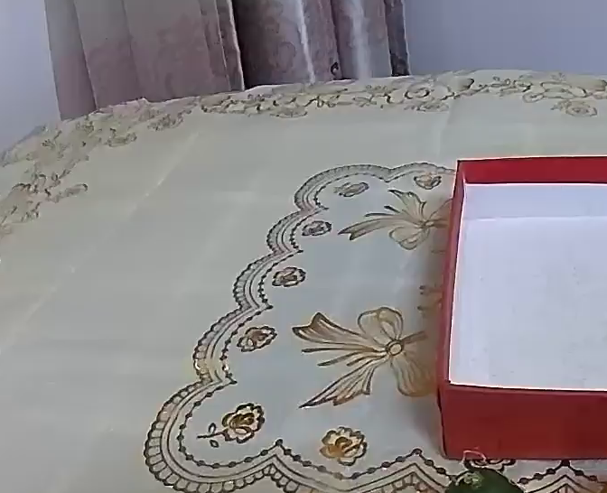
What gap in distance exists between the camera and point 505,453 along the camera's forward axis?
0.213 meters

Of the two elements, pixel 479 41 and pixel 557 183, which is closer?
pixel 557 183

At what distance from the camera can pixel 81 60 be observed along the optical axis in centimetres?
93.5

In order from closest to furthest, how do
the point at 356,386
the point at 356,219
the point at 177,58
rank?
the point at 356,386 < the point at 356,219 < the point at 177,58

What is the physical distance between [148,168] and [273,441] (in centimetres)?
34.2

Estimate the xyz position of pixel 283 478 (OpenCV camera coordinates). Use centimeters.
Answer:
(-0.9, 8.1, 23.1)

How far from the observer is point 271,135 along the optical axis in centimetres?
54.8

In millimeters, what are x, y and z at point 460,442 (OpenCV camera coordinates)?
(52, 65, 215)

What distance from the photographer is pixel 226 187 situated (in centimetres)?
47.4

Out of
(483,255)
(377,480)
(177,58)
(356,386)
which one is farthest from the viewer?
(177,58)

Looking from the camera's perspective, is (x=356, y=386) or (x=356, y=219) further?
(x=356, y=219)

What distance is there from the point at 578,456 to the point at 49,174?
51.6cm

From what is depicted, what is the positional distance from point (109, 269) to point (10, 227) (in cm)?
15.5

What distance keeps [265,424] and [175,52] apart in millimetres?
733

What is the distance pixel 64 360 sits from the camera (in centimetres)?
32.2

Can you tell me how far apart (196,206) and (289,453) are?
24.6 cm

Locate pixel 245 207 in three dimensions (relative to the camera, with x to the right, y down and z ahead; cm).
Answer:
(-3.8, -2.6, 44.0)

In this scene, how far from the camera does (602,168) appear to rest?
0.343m

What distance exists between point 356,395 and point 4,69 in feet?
2.903

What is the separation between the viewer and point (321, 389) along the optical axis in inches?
10.57

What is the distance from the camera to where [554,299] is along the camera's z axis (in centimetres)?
29.0

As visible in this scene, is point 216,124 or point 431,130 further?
point 216,124

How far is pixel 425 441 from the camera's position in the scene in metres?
0.232
